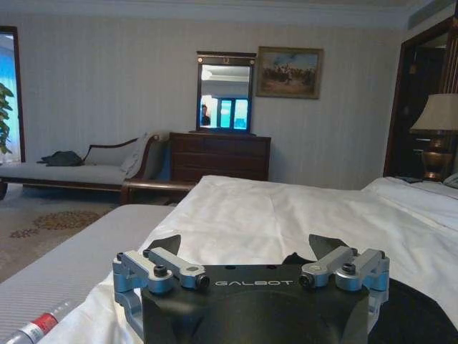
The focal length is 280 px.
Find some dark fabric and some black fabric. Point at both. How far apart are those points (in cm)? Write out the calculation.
Dark fabric: at (69, 158), depth: about 352.3 cm
Black fabric: at (412, 318), depth: about 49.6 cm
Gap across the image: about 239.7 cm
Depth gap = 352.3 - 49.6 = 302.7 cm
Straight-line distance = sqrt(gap across the image^2 + depth gap^2) = sqrt(239.7^2 + 302.7^2) = 386.1 cm
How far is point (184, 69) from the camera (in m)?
3.564
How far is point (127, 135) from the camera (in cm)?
372.1
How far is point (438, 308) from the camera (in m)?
0.537
